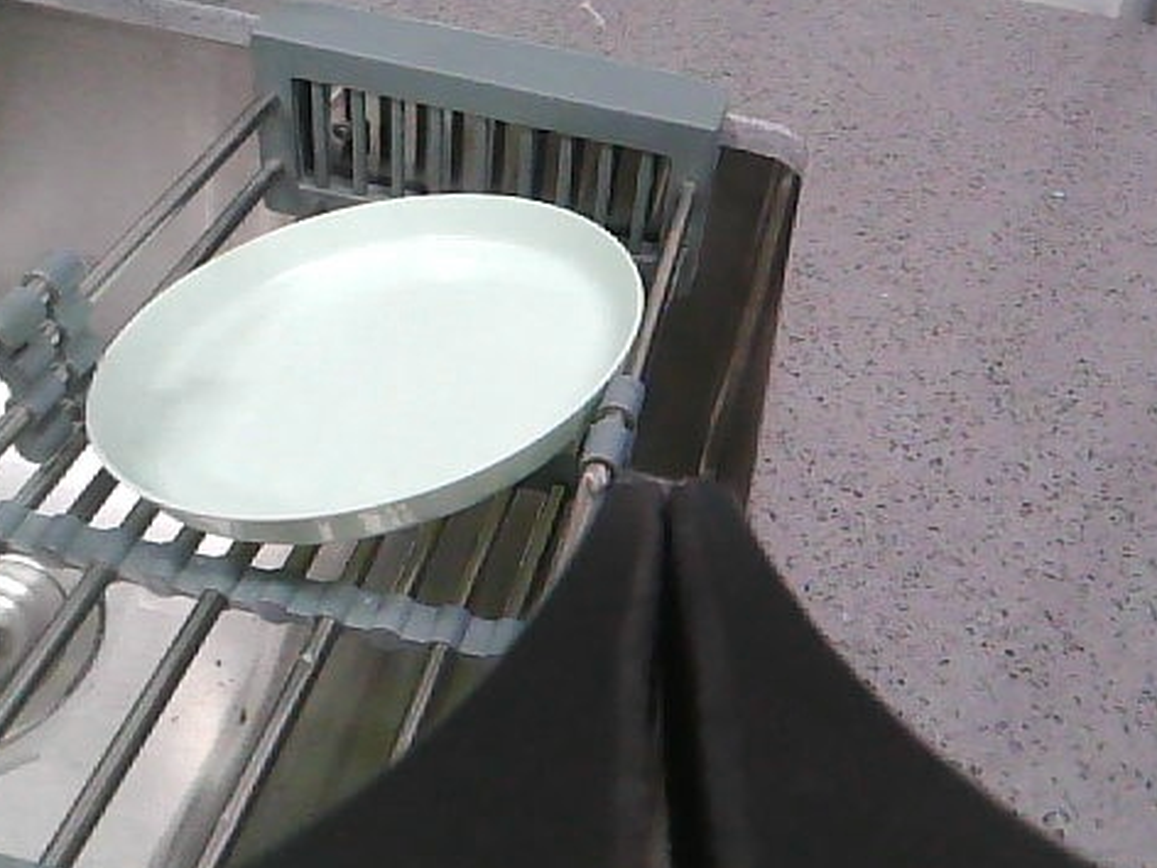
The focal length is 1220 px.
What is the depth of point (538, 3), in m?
0.55
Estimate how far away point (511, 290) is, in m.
0.46
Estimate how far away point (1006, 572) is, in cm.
31.1
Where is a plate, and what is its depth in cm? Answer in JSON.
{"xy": [373, 366], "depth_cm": 42.5}
